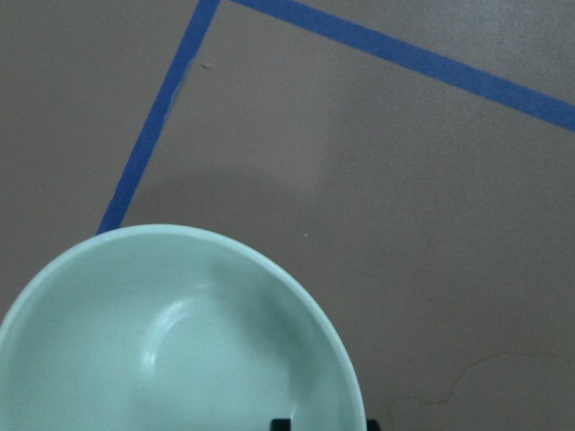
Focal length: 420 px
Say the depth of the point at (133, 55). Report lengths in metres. 0.20 m from the camera.
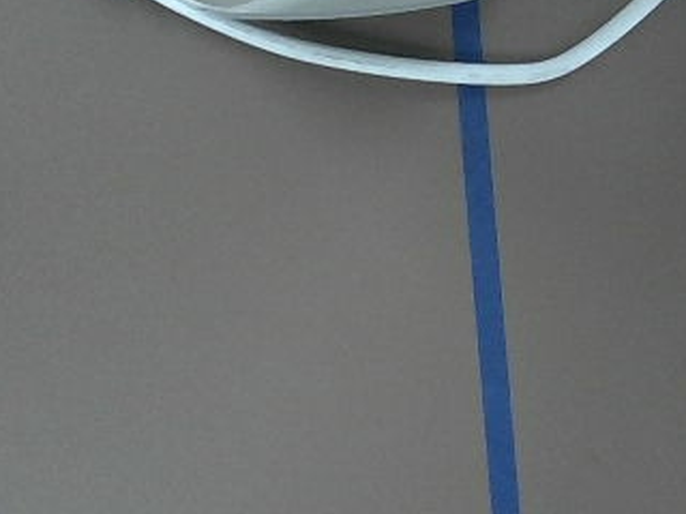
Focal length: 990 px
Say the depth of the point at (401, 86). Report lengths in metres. 0.35 m from the camera.
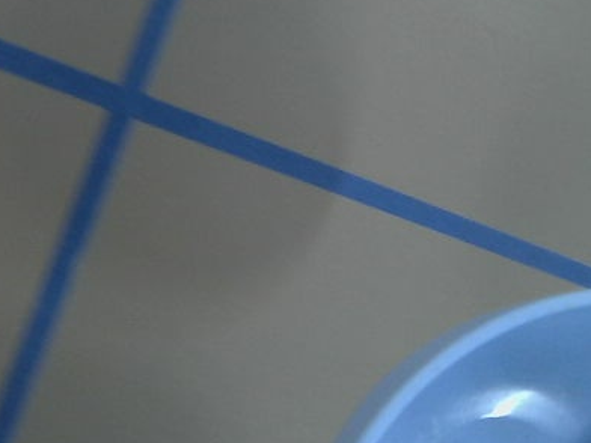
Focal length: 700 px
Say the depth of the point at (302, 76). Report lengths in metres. 0.27 m from the camera.
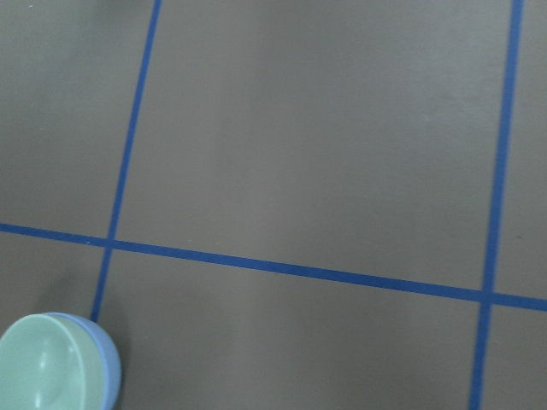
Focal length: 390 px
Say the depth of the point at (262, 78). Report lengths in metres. 0.43 m from the camera.
